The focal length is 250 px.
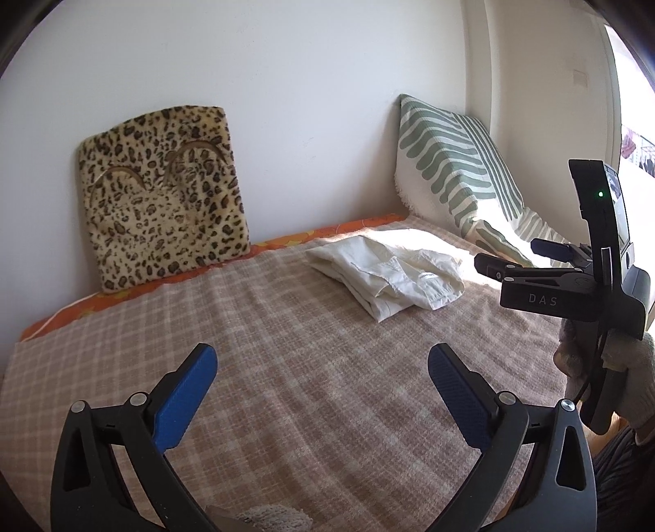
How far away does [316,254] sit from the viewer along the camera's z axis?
1.496ft

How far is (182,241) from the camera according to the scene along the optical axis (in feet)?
1.51

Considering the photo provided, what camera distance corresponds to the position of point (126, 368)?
0.25 meters

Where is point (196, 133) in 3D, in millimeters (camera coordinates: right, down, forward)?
(-256, -279, 407)

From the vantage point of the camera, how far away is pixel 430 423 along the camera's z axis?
0.21 metres

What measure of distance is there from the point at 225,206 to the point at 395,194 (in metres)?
0.62

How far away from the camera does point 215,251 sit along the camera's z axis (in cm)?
48.8

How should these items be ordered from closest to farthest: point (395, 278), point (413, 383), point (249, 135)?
point (413, 383) < point (395, 278) < point (249, 135)

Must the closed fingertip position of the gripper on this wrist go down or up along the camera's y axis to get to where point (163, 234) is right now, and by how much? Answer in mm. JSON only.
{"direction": "up", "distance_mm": 111}

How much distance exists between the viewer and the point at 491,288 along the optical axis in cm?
41.3

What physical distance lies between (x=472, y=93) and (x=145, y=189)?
1355 mm

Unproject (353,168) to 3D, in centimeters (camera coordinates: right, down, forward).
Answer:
(9.3, -31.5, 72.6)

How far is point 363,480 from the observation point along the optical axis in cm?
16.6

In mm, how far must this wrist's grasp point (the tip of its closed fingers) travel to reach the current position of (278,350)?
195

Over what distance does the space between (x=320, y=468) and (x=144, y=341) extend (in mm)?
302

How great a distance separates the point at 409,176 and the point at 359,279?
0.54 meters

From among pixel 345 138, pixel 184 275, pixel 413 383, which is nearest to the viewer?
pixel 413 383

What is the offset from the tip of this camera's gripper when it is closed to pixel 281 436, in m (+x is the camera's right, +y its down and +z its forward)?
(-0.041, 0.129, 0.078)

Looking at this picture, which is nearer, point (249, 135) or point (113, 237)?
point (113, 237)

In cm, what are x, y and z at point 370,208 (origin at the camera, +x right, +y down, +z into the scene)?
(16.1, -21.5, 82.9)

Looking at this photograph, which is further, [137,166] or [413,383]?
[137,166]

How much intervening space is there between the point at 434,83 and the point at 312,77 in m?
0.57

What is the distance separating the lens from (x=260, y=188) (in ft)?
1.99

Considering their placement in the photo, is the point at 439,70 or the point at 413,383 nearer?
the point at 413,383

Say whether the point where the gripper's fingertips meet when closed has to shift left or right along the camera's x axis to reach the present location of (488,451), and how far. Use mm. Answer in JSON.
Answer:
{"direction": "right", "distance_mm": 40}

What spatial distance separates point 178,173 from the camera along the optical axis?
0.42m

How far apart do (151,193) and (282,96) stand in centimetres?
38.7
